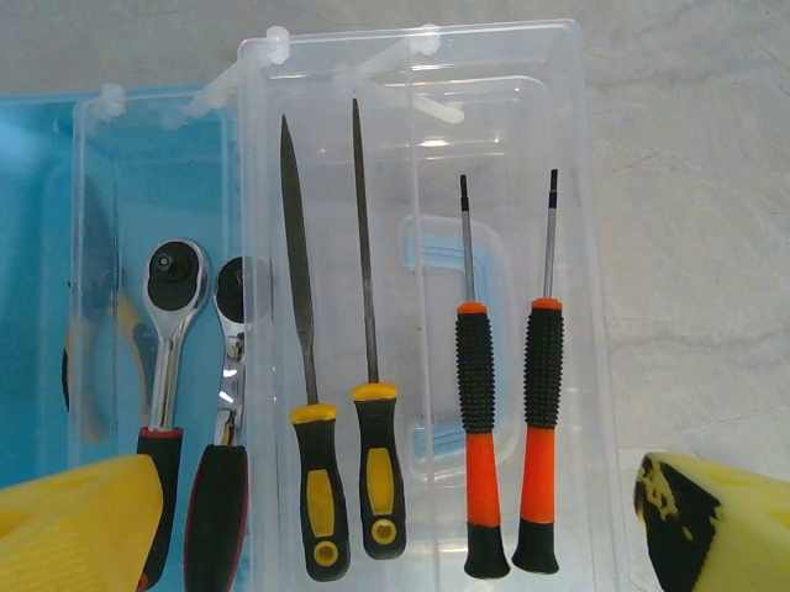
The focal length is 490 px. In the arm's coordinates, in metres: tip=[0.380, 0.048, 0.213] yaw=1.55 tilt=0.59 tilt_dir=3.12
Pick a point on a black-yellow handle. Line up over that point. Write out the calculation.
Black-yellow handle: pixel (383, 505)
Going straight down, the gripper lands at: (395, 425)
Offset right in the picture ~ -0.004 m
Offset up in the picture ~ -0.026 m
Picture right, in the arm's axes = (cos(yaw), sin(yaw)) = (cos(1.55), sin(1.55)) = (0.021, 1.000)
Picture up, in the arm's axes = (-sin(yaw), cos(yaw)) = (-1.000, 0.021)
Move = offset right * picture right + offset up * picture up = -0.004 * (0.021, 1.000) + (-0.026) * (-1.000, 0.021) = (0.026, -0.005) m
Target = tip + move = (0.380, 0.048) + (0.026, -0.005) = (0.406, 0.043) m
Distance to move = sqrt(0.026**2 + (-0.005)**2) = 0.026 m
Lined up before the move (within 0.02 m)? 0.026 >= 0.02, so no
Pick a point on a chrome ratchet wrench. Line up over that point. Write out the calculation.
Chrome ratchet wrench: pixel (177, 271)
Going straight down, the gripper lands at: (395, 425)
Offset right in the picture ~ -0.094 m
Offset up in the picture ~ 0.063 m
Picture right, in the arm's axes = (cos(yaw), sin(yaw)) = (cos(1.55), sin(1.55)) = (0.021, 1.000)
Picture up, in the arm's axes = (-sin(yaw), cos(yaw)) = (-1.000, 0.021)
Move = offset right * picture right + offset up * picture up = -0.094 * (0.021, 1.000) + 0.063 * (-1.000, 0.021) = (-0.065, -0.093) m
Target = tip + move = (0.380, 0.048) + (-0.065, -0.093) = (0.315, -0.045) m
Distance to move = sqrt((-0.065)**2 + (-0.093)**2) = 0.113 m
Lined up before the move (within 0.02 m)? 0.113 >= 0.02, so no
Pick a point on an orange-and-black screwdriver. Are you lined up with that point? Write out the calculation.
Orange-and-black screwdriver: pixel (533, 555)
Going straight down, the gripper lands at: (395, 425)
Offset right in the picture ~ 0.048 m
Offset up in the picture ~ -0.043 m
Picture right, in the arm's axes = (cos(yaw), sin(yaw)) = (cos(1.55), sin(1.55)) = (0.021, 1.000)
Picture up, in the arm's axes = (-sin(yaw), cos(yaw)) = (-1.000, 0.021)
Move = offset right * picture right + offset up * picture up = 0.048 * (0.021, 1.000) + (-0.043) * (-1.000, 0.021) = (0.044, 0.047) m
Target = tip + move = (0.380, 0.048) + (0.044, 0.047) = (0.424, 0.095) m
Distance to move = sqrt(0.044**2 + 0.047**2) = 0.064 m
Lined up (within 0.02 m)? 0.064 >= 0.02, so no
